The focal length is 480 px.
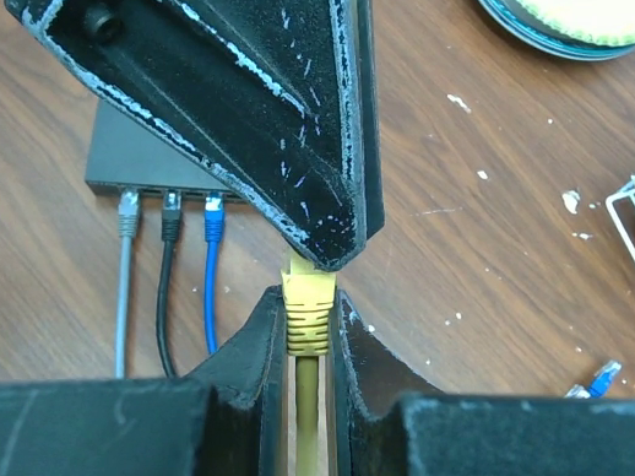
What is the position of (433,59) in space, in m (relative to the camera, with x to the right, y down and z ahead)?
(0.102, -0.157, 0.425)

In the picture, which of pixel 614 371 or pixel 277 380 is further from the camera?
pixel 614 371

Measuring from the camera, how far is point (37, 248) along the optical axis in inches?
12.87

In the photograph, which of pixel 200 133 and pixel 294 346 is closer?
pixel 200 133

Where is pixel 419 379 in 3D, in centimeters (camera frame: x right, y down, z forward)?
(1.8, 2.5, 8.4)

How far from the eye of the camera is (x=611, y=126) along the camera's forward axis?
17.01 inches

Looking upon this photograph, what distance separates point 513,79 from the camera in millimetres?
432

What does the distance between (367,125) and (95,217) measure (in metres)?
0.281

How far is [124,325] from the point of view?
31.5 centimetres

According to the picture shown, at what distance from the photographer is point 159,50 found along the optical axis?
97 millimetres

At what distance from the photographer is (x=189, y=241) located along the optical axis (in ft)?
1.128

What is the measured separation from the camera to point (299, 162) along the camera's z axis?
0.103 metres

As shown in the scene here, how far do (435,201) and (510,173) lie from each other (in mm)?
74

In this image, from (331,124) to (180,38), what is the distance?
34mm

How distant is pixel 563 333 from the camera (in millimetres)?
366

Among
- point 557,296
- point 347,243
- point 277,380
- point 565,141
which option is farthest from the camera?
point 565,141

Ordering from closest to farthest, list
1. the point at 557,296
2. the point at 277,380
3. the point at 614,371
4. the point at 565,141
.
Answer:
the point at 277,380, the point at 614,371, the point at 557,296, the point at 565,141

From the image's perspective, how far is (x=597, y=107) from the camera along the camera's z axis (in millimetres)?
436

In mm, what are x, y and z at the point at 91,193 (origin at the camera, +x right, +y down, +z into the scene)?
(-163, -32, 344)

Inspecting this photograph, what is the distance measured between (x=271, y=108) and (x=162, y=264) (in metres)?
0.253

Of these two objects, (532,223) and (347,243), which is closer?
(347,243)

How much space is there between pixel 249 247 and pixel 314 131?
0.256 metres

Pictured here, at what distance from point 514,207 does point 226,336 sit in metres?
0.248
